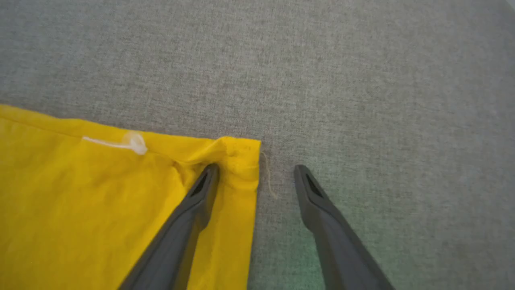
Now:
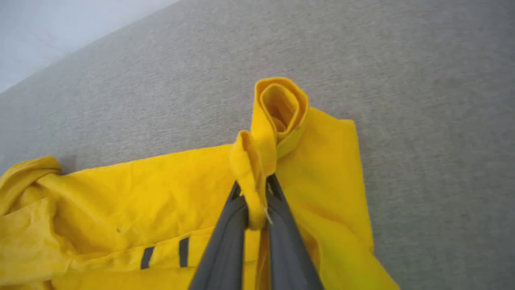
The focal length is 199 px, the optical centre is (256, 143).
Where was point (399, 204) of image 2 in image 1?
out of view
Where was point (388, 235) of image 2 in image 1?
out of view
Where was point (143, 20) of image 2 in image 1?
out of view
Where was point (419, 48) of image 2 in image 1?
[440, 183]
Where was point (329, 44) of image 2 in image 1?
[335, 126]
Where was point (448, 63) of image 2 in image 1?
[463, 217]
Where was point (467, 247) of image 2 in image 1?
out of view
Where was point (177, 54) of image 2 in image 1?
[82, 23]
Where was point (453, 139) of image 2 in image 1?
out of view
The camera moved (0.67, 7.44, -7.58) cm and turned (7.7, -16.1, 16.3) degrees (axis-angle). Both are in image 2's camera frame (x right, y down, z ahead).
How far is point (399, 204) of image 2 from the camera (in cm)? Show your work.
Match in image 1: out of view, so can't triangulate
Depth ≈ 12.3 cm
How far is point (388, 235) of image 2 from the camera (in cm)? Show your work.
Match in image 1: out of view, so can't triangulate
Depth ≈ 12.0 cm
